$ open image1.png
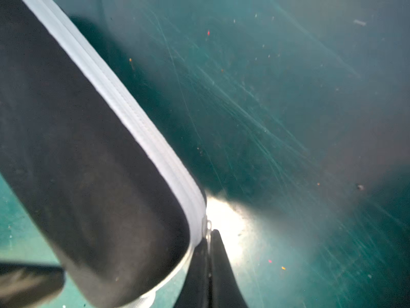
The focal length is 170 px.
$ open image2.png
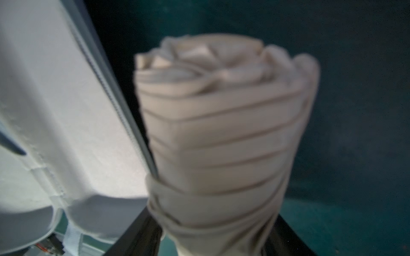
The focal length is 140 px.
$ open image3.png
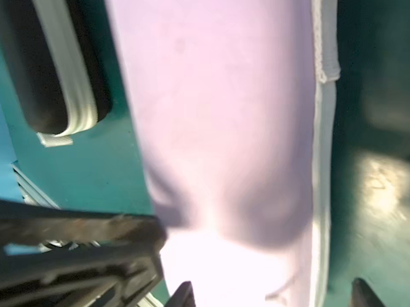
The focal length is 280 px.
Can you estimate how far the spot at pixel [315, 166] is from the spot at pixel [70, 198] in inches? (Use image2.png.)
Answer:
About 7.2 inches apart.
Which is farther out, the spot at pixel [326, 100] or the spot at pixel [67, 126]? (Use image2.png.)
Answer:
The farther one is the spot at pixel [67, 126].
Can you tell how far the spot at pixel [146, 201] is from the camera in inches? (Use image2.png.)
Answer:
Depth: 4.6 inches.
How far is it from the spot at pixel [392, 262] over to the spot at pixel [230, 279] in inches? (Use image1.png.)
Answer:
I'd say 4.3 inches.
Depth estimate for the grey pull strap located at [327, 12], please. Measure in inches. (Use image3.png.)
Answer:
Estimated at 3.5 inches.
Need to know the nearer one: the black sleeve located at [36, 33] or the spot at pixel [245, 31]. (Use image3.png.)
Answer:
The spot at pixel [245, 31], I think.
